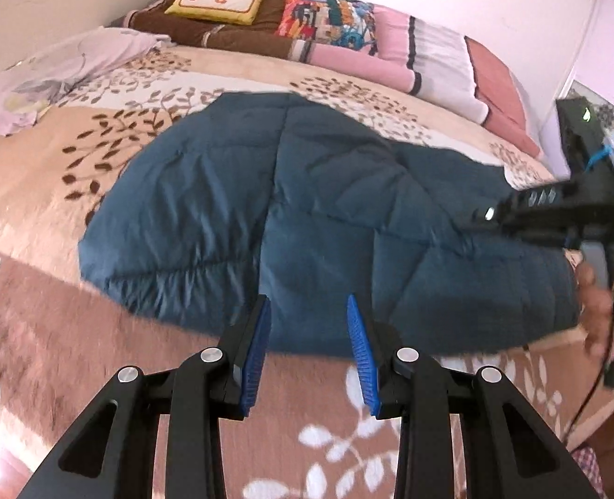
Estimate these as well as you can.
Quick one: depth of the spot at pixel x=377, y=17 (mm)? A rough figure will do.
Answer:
Around 903mm
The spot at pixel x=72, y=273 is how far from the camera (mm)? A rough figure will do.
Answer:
Around 184mm
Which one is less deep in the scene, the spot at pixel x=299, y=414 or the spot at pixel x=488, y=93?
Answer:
The spot at pixel x=299, y=414
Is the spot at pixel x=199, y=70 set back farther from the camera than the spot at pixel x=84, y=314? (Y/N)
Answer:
Y
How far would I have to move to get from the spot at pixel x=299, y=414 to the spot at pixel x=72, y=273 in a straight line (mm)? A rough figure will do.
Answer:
Around 219mm
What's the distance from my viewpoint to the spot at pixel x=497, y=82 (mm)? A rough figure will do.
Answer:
Around 1003mm
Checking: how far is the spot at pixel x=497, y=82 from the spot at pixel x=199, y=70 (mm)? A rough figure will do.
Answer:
Around 1374mm
